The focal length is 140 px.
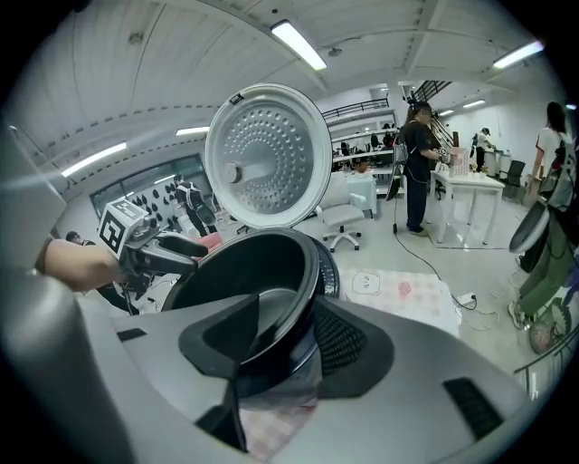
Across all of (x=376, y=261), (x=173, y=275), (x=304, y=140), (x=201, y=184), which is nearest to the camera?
(x=304, y=140)

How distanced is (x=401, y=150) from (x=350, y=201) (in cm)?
87.4

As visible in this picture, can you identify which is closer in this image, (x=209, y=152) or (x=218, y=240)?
(x=209, y=152)

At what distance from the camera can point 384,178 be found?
2.736 meters

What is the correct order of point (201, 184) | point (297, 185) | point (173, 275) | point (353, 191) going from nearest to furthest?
point (297, 185), point (353, 191), point (173, 275), point (201, 184)

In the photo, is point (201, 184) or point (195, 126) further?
point (201, 184)

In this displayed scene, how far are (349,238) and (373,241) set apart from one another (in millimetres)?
322

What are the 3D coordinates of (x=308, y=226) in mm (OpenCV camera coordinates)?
(344, -66, 2487)

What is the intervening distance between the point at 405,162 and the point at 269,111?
1.573 metres

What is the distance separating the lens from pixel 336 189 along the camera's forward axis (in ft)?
5.667

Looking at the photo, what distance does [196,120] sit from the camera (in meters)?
2.169

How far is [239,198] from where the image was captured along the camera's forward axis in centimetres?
29.5

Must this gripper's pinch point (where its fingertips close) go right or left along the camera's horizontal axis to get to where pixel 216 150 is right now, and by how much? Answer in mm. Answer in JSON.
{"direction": "left", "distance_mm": 152}

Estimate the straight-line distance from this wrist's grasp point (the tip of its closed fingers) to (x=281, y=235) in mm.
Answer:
79

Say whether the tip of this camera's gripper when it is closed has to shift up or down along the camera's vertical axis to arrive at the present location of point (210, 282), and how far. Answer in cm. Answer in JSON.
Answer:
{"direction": "down", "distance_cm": 2.8}

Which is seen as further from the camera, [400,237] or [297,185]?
[400,237]

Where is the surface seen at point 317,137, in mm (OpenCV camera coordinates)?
(42, -136, 176)

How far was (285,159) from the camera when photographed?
221 mm

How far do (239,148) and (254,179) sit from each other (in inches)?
2.82

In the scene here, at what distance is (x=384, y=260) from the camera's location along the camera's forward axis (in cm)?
128.2

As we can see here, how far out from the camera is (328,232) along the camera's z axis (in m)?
2.113

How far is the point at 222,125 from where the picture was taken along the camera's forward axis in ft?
0.713

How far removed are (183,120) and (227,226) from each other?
2.817 m

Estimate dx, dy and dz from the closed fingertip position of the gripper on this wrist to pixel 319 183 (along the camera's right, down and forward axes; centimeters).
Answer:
(5.4, -12.5, 9.7)

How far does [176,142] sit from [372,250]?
16.710 ft

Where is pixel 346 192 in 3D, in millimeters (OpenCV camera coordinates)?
(769, -496, 1710)

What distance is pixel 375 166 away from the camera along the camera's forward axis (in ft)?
9.032
